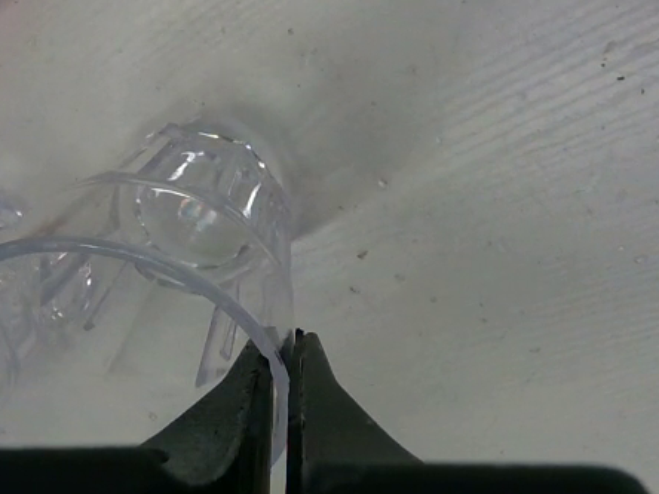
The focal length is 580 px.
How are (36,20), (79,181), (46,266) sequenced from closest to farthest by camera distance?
(36,20) → (79,181) → (46,266)

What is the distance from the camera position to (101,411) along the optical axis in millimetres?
275

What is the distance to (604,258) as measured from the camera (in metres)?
0.202

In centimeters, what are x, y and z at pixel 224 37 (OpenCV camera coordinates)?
(-3.4, -6.7, 18.8)

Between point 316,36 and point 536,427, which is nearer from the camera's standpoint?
point 316,36

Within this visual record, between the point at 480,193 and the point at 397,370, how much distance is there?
0.082 metres

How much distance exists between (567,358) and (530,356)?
1.4 cm

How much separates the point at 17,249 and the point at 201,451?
19.6 centimetres

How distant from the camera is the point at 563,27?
17.2 cm

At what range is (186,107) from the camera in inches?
7.86

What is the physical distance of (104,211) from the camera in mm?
221

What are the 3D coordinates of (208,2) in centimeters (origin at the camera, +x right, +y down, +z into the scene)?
(-3.8, -7.7, 18.4)

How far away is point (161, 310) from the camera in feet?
0.789

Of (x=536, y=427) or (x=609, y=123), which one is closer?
(x=609, y=123)

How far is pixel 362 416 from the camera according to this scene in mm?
89

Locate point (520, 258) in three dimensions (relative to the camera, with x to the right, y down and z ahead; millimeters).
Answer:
(67, 4, 206)

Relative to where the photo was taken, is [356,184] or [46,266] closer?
[356,184]

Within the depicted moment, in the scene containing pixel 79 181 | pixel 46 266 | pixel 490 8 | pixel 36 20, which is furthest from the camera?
pixel 46 266

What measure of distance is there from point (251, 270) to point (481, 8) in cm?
11.8

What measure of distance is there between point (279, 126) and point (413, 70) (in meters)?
0.048

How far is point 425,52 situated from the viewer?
0.593 feet

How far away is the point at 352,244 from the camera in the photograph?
214 millimetres

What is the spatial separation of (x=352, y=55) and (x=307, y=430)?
135 mm
